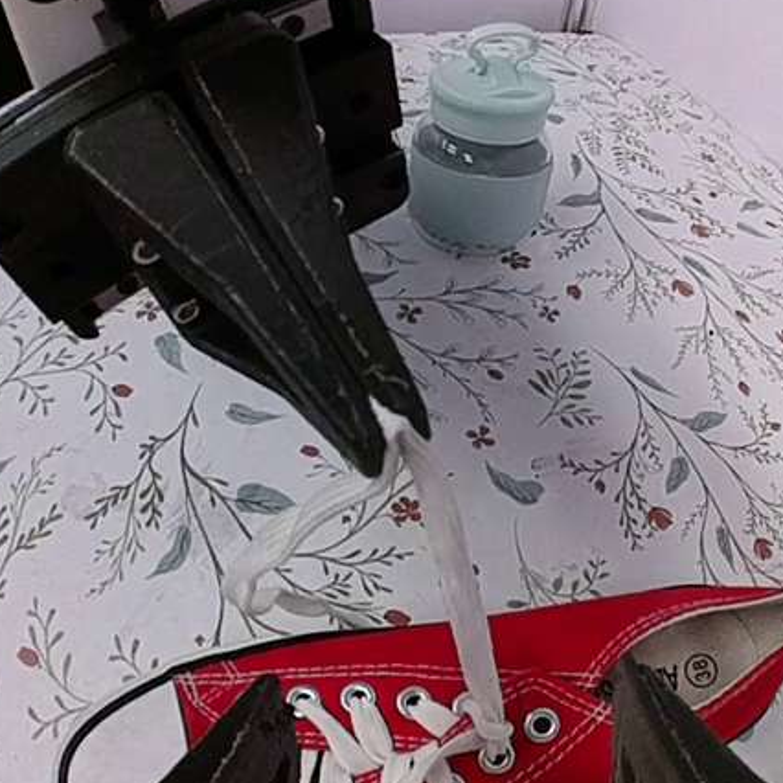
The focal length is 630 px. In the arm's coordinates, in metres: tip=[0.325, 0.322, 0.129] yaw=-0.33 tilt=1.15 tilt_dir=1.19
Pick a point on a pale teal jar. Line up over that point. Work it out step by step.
Pale teal jar: at (482, 158)
Where the gripper would land: (426, 748)
Gap right in the image ≈ 0.027 m
Gap up in the image ≈ 0.268 m
Image right, in the arm's axes = (cos(yaw), sin(yaw)) = (cos(-0.33), sin(-0.33)) = (0.946, -0.324)
Image up, in the arm's axes = (-sin(yaw), cos(yaw)) = (0.324, 0.946)
Move = gap right × image right + gap up × image up = 0.027 × (0.946, -0.324) + 0.268 × (0.324, 0.946) = (0.112, 0.245) m
Goal = tip + move = (0.325, 0.322) + (0.112, 0.245) = (0.437, 0.567) m
Length of the move = √(0.112² + 0.245²) = 0.269 m
Lined up already (within 0.02 m)? 0.269 ≥ 0.02, so no
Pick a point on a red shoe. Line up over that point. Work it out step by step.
Red shoe: at (726, 646)
Where the gripper would land: (426, 748)
Gap right in the image ≈ 0.112 m
Gap up in the image ≈ 0.034 m
Image right, in the arm's axes = (cos(yaw), sin(yaw)) = (cos(-0.33), sin(-0.33)) = (0.946, -0.324)
Image up, in the arm's axes = (-sin(yaw), cos(yaw)) = (0.324, 0.946)
Move = gap right × image right + gap up × image up = 0.112 × (0.946, -0.324) + 0.034 × (0.324, 0.946) = (0.117, -0.004) m
Goal = tip + move = (0.325, 0.322) + (0.117, -0.004) = (0.442, 0.318) m
Length of the move = √(0.117² + (-0.004)²) = 0.117 m
Lined up already (within 0.02 m)? 0.117 ≥ 0.02, so no
